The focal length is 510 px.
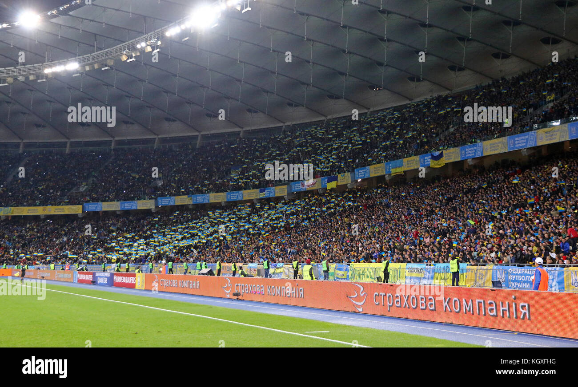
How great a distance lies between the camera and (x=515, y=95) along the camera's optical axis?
34.8m

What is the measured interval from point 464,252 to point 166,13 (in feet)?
81.4

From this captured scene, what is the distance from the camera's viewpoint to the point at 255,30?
3688 centimetres

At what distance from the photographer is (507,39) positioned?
34812 millimetres

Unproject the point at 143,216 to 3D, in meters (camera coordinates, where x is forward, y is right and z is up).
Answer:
(56.47, -16.14, -2.54)

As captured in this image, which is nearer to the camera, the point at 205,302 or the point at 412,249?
the point at 205,302

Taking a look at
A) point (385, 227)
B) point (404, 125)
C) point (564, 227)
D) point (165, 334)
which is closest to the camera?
point (165, 334)

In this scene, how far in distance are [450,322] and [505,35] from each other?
27.2 metres

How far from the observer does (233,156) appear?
54.2 m

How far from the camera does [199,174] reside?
178 feet

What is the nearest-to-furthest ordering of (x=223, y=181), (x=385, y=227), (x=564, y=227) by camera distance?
1. (x=564, y=227)
2. (x=385, y=227)
3. (x=223, y=181)

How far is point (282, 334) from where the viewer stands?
1127 cm

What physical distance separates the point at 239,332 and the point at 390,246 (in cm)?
1799

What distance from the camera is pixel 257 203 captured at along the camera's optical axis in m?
49.8

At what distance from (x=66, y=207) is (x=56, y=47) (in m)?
21.8

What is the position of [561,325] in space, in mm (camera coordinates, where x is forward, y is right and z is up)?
(10664, 5709, -2768)

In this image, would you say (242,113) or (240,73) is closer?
(240,73)

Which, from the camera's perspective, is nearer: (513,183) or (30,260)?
(513,183)

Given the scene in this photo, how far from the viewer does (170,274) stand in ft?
99.4

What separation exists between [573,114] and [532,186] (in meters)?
4.83

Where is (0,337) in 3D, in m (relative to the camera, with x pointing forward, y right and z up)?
(10.57, -5.99, -2.99)

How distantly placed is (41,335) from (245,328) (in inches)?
178

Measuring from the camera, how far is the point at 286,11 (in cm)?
3428
